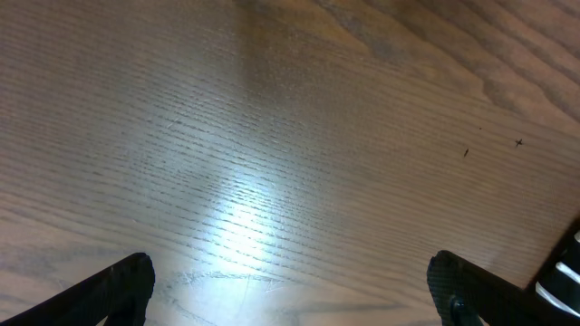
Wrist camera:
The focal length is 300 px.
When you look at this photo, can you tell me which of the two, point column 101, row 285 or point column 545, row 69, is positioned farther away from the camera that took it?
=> Probably point column 545, row 69.
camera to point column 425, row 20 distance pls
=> Close to 173 millimetres.
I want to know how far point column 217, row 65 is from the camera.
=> Close to 175 millimetres.
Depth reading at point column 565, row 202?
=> 231 millimetres or so.
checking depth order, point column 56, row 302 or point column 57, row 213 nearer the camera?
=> Point column 56, row 302, by the look of it.
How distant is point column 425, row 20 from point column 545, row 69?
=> 90 millimetres or so.
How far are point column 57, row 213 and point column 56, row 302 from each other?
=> It comes to 184 millimetres.
